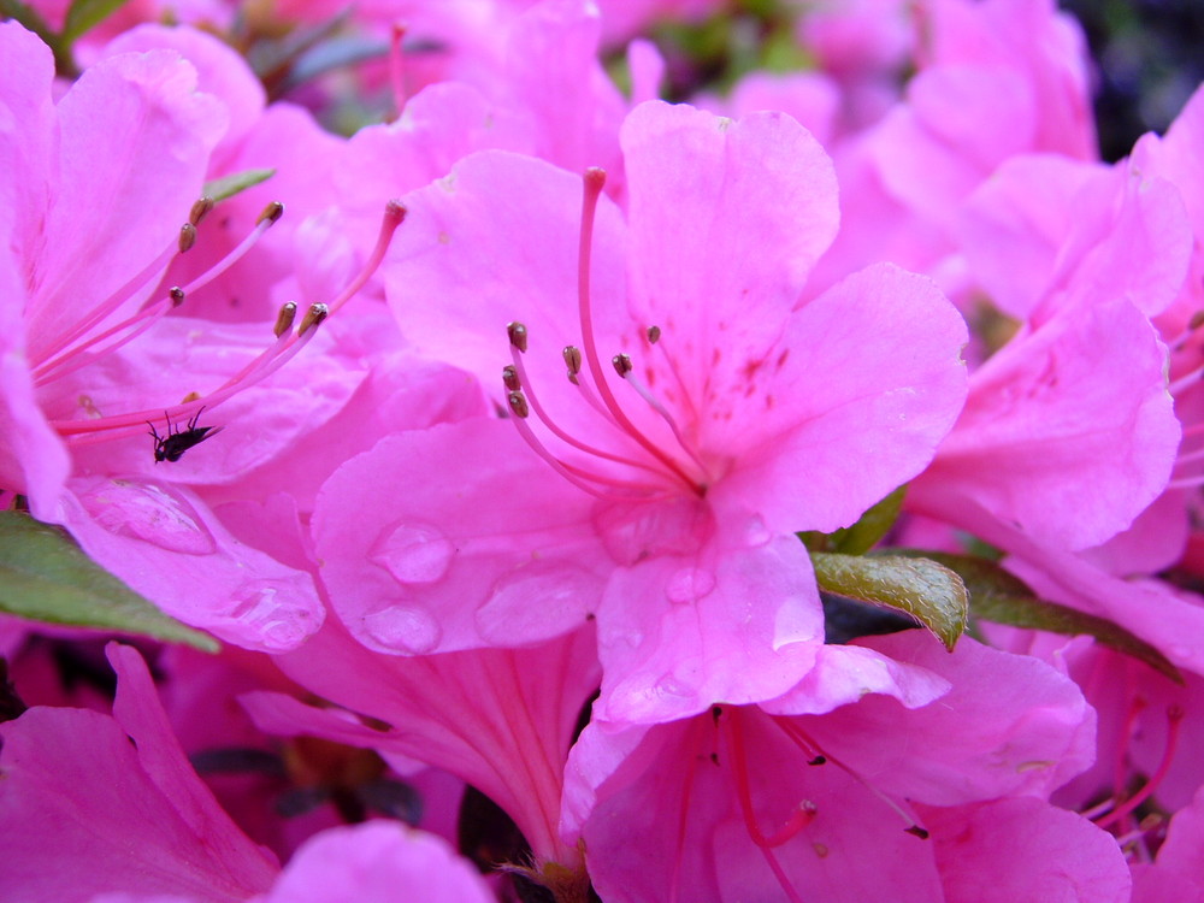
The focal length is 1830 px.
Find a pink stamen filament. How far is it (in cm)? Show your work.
Position in the image: (248, 372)
Edge pixels: (72, 442), (405, 213)
Span in pixels = √((405 − 72)² + (442 − 213)²) = 404 px
Physical span ≈ 2.7 cm
Depth = focal length × physical span ÷ span in pixels = 1830 × 2.7 ÷ 404 = 12.2 cm
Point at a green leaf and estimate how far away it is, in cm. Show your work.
Position in the image: (1040, 612)
Edge pixels: (893, 549), (1182, 677)
Span in pixels = √((1182 − 893)² + (677 − 549)²) = 316 px
Physical span ≈ 2.3 cm
Depth = focal length × physical span ÷ span in pixels = 1830 × 2.3 ÷ 316 = 13.3 cm
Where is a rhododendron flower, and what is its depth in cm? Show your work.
Position in the image: (651, 431)
Edge pixels: (396, 653), (834, 219)
Span in pixels = √((834 − 396)² + (653 − 219)²) = 617 px
Physical span ≈ 4.1 cm
Depth = focal length × physical span ÷ span in pixels = 1830 × 4.1 ÷ 617 = 12.2 cm
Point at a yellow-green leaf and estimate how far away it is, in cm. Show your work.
Position in the image: (898, 588)
Edge pixels: (812, 559), (967, 609)
Span in pixels = √((967 − 812)² + (609 − 559)²) = 163 px
Physical span ≈ 1.1 cm
Depth = focal length × physical span ÷ span in pixels = 1830 × 1.1 ÷ 163 = 12.3 cm
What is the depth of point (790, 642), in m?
0.11
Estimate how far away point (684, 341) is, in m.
0.13
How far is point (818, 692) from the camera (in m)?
0.11
